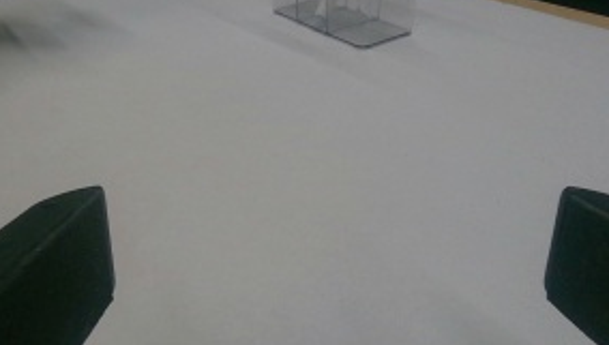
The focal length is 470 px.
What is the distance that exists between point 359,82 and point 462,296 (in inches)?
7.22

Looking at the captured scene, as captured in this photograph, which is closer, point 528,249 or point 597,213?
point 597,213

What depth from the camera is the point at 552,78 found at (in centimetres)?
32.9

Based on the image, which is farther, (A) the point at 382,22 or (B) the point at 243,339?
(A) the point at 382,22

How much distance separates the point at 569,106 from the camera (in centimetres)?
29.7

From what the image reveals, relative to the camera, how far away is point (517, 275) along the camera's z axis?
184mm

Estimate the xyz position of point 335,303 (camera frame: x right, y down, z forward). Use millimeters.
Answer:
(11, 48, 172)

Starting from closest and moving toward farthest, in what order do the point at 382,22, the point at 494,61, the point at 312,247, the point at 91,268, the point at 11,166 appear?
the point at 91,268 → the point at 312,247 → the point at 11,166 → the point at 494,61 → the point at 382,22

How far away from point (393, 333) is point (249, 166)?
115mm

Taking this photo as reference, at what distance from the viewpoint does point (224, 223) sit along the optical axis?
0.672ft

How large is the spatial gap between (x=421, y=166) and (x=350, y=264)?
8.0 cm

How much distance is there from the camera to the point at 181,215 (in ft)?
0.688

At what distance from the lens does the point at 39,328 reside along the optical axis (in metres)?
0.063

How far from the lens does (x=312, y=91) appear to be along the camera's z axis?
1.022ft

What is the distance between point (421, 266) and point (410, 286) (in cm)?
1.2

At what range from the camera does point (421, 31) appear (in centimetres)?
40.6

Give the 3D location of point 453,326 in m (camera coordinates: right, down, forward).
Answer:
(0.051, 0.054, 0.164)

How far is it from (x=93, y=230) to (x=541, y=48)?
1.261 ft

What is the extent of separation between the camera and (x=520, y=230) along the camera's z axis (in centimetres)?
20.4

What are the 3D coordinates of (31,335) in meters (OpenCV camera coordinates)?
(-0.037, 0.022, 0.061)

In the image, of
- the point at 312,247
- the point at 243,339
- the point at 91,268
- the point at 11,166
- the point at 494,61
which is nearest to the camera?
the point at 91,268

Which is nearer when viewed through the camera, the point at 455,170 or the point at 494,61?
the point at 455,170

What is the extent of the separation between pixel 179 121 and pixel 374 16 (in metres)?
0.190
